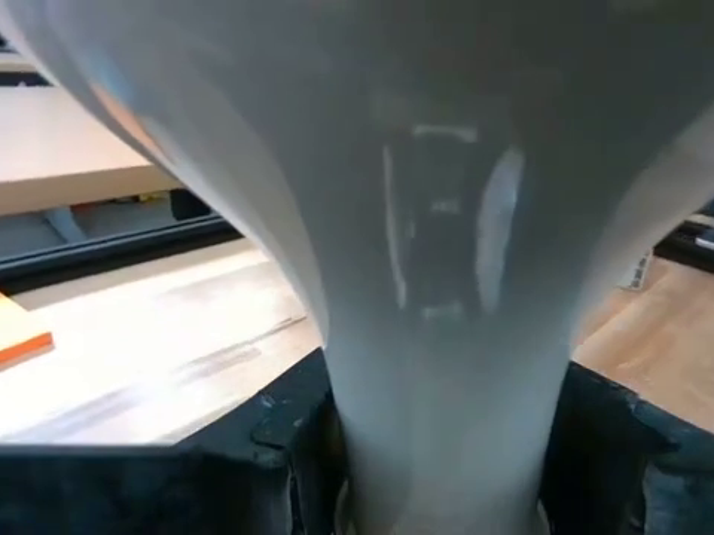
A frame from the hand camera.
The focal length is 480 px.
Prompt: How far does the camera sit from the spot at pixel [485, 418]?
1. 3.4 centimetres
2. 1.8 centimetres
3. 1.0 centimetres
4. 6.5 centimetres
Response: 4

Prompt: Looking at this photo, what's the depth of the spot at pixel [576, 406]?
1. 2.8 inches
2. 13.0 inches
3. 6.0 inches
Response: 1

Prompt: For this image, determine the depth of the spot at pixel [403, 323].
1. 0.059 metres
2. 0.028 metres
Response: 1

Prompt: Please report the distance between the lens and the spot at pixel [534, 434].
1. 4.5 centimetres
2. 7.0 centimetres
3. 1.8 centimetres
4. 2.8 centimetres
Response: 2

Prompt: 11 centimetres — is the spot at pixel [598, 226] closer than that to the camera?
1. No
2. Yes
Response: 2

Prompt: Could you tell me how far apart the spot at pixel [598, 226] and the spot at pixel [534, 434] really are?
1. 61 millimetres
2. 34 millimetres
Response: 2

